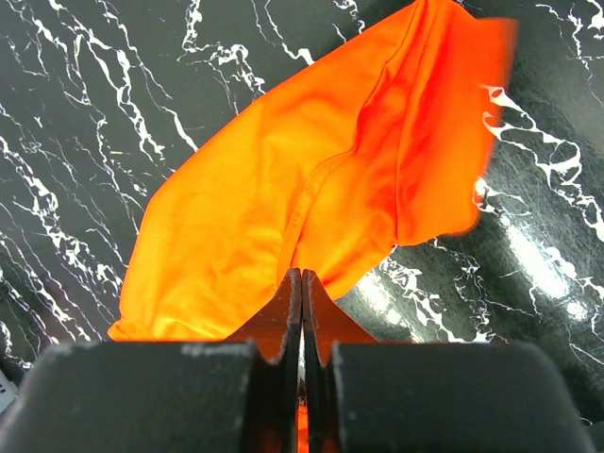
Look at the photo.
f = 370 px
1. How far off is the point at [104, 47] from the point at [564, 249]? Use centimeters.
Approximately 46.2 centimeters
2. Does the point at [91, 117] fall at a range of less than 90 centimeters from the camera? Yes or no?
Yes
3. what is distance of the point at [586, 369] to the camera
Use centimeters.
Approximately 28.3 centimeters
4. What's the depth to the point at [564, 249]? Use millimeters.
Approximately 268 millimeters
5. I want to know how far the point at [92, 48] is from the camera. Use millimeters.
Approximately 386 millimeters
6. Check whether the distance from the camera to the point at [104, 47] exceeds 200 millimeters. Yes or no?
Yes
